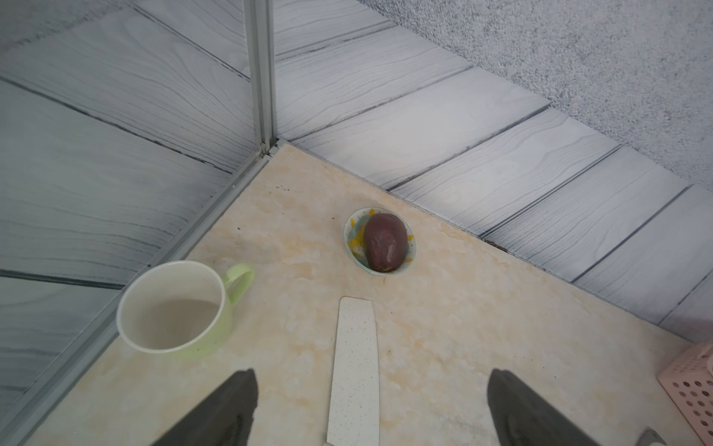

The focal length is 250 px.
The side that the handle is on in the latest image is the left.
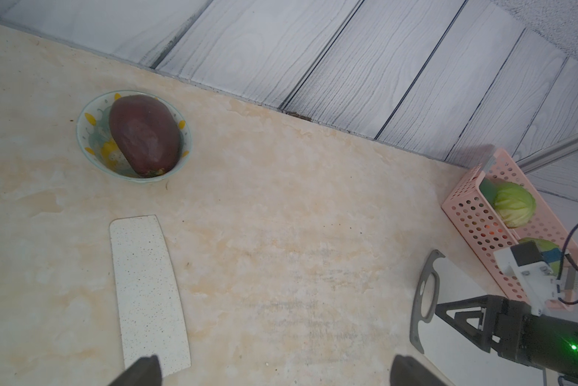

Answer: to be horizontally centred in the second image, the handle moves left.
